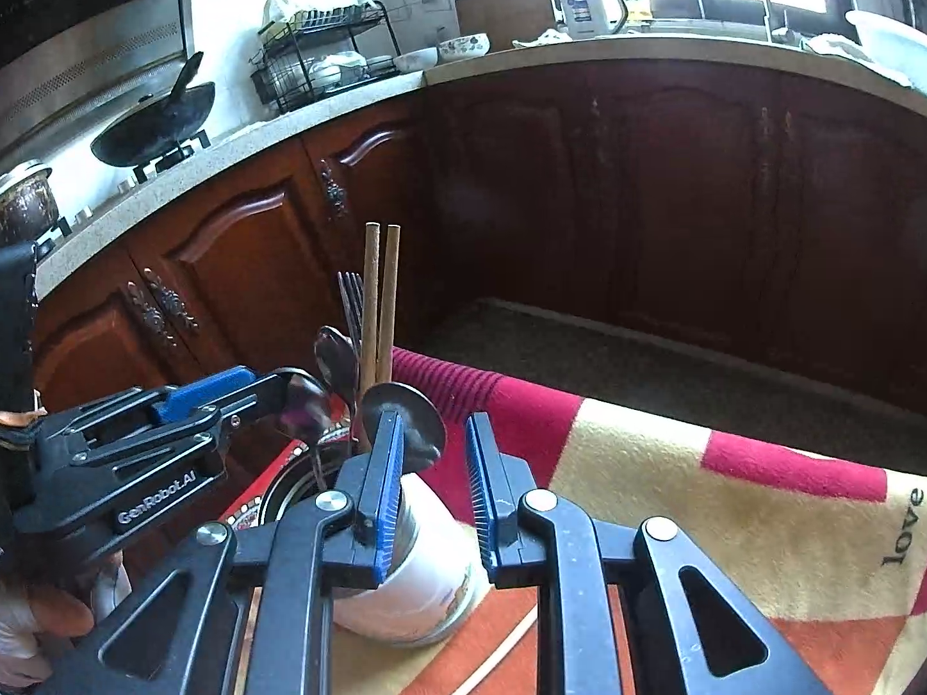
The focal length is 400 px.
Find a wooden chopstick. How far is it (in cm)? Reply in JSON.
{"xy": [385, 337], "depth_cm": 17.5}
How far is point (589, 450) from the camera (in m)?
0.238
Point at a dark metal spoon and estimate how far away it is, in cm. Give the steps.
Location: (421, 421)
Edge pixels: (368, 389), (438, 459)
Span in the image = √((438 - 368)² + (459 - 389)²) = 99 px
True span ≈ 3.9 cm
Depth = focal length × true span / span in the image = 400 × 3.9 / 99 = 15.8 cm
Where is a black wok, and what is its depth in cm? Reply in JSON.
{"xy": [147, 132], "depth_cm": 58.9}
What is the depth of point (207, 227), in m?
0.608
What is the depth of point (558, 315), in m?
1.113
